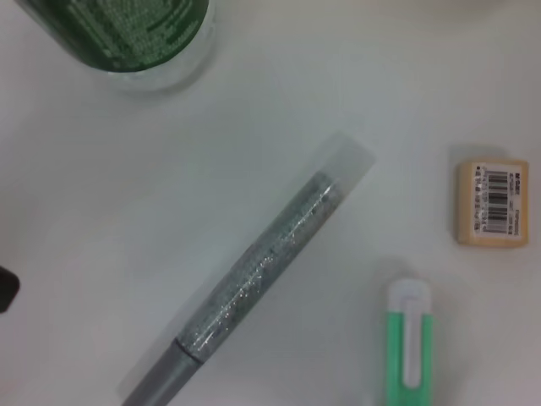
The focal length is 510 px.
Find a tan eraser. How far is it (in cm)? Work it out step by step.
Location: (493, 185)
Opposite edges: (492, 158), (492, 246)
Size in pixels = 246 - 158 = 88 px
Physical size ≈ 3.1 cm
Depth = focal length × physical size / size in pixels = 510 × 3.1 / 88 = 18.0 cm
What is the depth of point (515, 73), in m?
0.20
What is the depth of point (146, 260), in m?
0.19
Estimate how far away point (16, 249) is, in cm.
19.6
